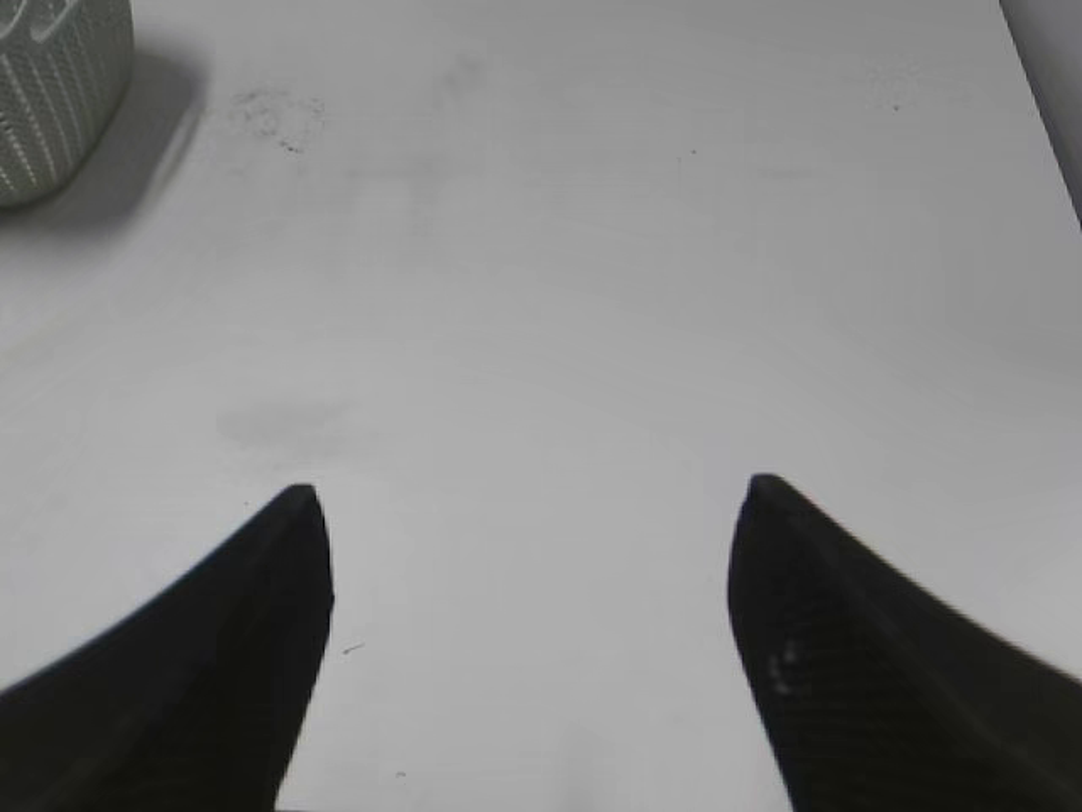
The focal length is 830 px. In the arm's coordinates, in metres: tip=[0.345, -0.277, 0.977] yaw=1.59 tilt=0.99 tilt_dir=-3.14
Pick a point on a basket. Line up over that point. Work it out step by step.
Basket: pixel (51, 93)
Spot straight below the gripper: (521, 754)
Offset right in the picture ≈ -0.206 m
Offset up in the picture ≈ 0.264 m
Picture right, in the arm's axes = (cos(yaw), sin(yaw)) = (cos(1.59), sin(1.59)) = (-0.019, 1.000)
Picture up, in the arm's axes = (-sin(yaw), cos(yaw)) = (-1.000, -0.019)
Move = offset right · picture right + offset up · picture up = -0.206 · (-0.019, 1.000) + 0.264 · (-1.000, -0.019) = (-0.260, -0.211) m
New position = tip + move = (0.345, -0.277) + (-0.260, -0.211) = (0.085, -0.488) m
Length of the move = √((-0.260)² + (-0.211)²) = 0.335 m
Lined up to begin with (within 0.02 m)? 0.335 ≥ 0.02, so no
